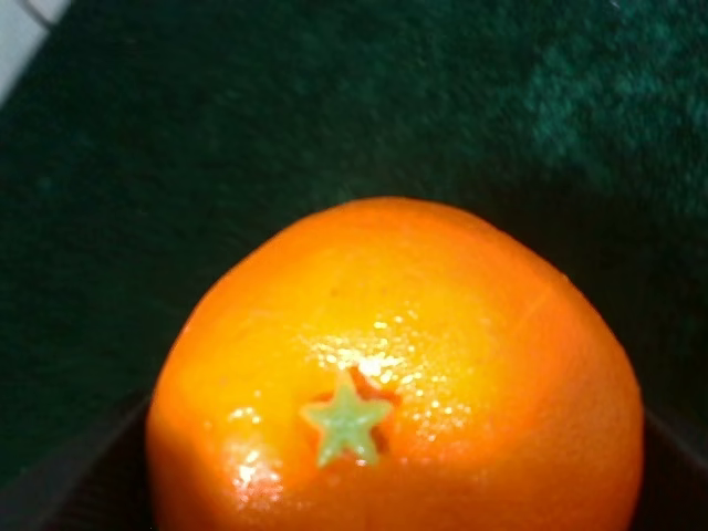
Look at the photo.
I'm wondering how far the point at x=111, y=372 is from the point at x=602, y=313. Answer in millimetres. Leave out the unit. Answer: 175
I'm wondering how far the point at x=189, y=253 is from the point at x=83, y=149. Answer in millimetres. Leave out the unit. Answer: 67
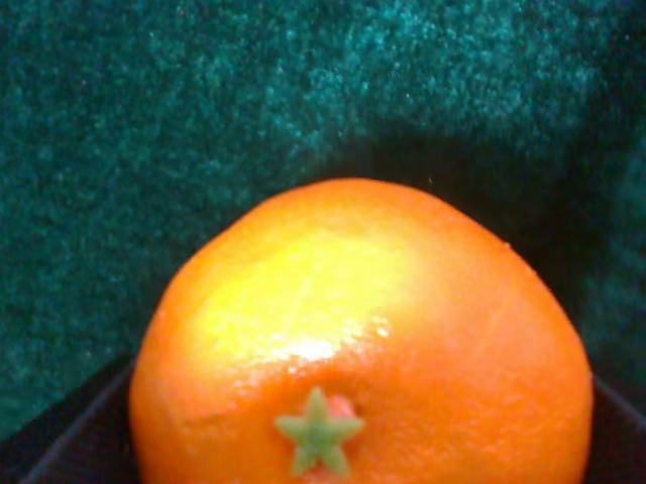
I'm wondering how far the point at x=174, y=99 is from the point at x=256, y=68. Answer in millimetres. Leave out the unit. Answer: 21
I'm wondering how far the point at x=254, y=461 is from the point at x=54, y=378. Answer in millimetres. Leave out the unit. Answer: 89
